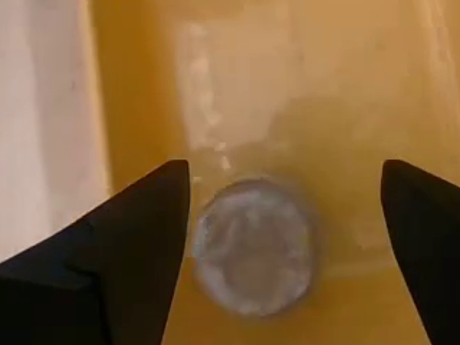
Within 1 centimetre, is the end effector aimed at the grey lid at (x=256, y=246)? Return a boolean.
False

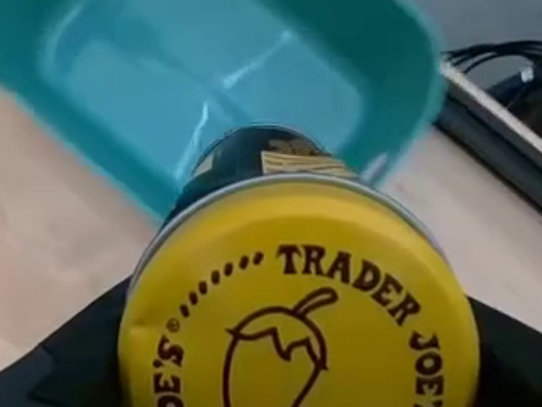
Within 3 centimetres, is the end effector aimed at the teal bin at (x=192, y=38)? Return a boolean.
False

